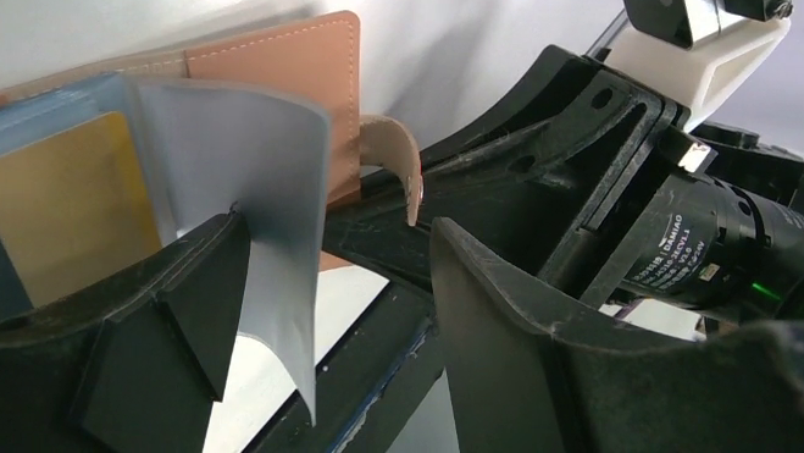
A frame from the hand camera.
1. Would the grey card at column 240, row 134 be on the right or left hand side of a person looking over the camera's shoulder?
left
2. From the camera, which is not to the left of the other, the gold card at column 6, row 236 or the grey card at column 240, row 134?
the grey card
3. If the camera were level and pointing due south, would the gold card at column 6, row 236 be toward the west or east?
east
